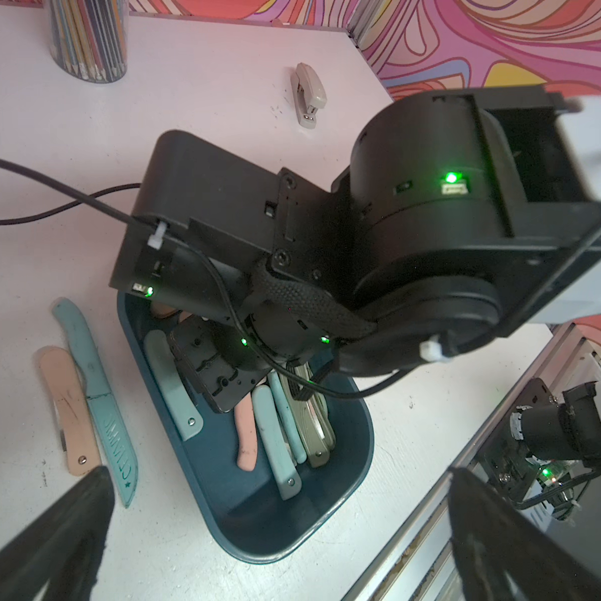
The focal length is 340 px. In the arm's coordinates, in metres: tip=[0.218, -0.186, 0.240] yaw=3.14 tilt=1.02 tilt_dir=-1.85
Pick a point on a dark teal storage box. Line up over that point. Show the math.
Dark teal storage box: at (261, 556)
Where the gripper would land: (164, 486)
Gap right in the image ~ 0.057 m
Gap up in the image ~ -0.038 m
Image right, in the arm's axes = (cos(yaw), sin(yaw)) = (cos(3.14), sin(3.14)) = (-1.000, 0.002)
Image up, in the arm's axes = (-sin(yaw), cos(yaw)) = (-0.002, -1.000)
Move = gap right * image right + gap up * image up = 0.057 * (-1.000, 0.002) + (-0.038) * (-0.002, -1.000) = (-0.057, 0.038) m
Goal = tip + move = (0.218, -0.186) + (-0.057, 0.038) = (0.161, -0.148) m
Distance to move = sqrt((-0.057)**2 + 0.038**2) = 0.069 m
Lined up before moving (within 0.02 m)? 0.069 >= 0.02, so no
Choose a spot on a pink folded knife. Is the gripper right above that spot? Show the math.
Pink folded knife: at (69, 410)
Where the gripper would land: (164, 486)
Gap right in the image ~ -0.080 m
Gap up in the image ~ 0.049 m
Image right, in the arm's axes = (cos(yaw), sin(yaw)) = (cos(3.14), sin(3.14)) = (-1.000, 0.002)
Image up, in the arm's axes = (-sin(yaw), cos(yaw)) = (-0.002, -1.000)
Move = gap right * image right + gap up * image up = -0.080 * (-1.000, 0.002) + 0.049 * (-0.002, -1.000) = (0.080, -0.049) m
Goal = tip + move = (0.218, -0.186) + (0.080, -0.049) = (0.298, -0.235) m
Distance to move = sqrt(0.080**2 + (-0.049)**2) = 0.094 m
Lined up (within 0.02 m)? 0.094 >= 0.02, so no
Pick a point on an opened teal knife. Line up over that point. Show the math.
Opened teal knife: at (100, 406)
Where the gripper would land: (164, 486)
Gap right in the image ~ -0.059 m
Gap up in the image ~ 0.053 m
Image right, in the arm's axes = (cos(yaw), sin(yaw)) = (cos(3.14), sin(3.14)) = (-1.000, 0.002)
Image up, in the arm's axes = (-sin(yaw), cos(yaw)) = (-0.002, -1.000)
Move = gap right * image right + gap up * image up = -0.059 * (-1.000, 0.002) + 0.053 * (-0.002, -1.000) = (0.059, -0.053) m
Goal = tip + move = (0.218, -0.186) + (0.059, -0.053) = (0.277, -0.239) m
Distance to move = sqrt(0.059**2 + (-0.053)**2) = 0.079 m
Lined up before moving (within 0.02 m)? 0.079 >= 0.02, so no
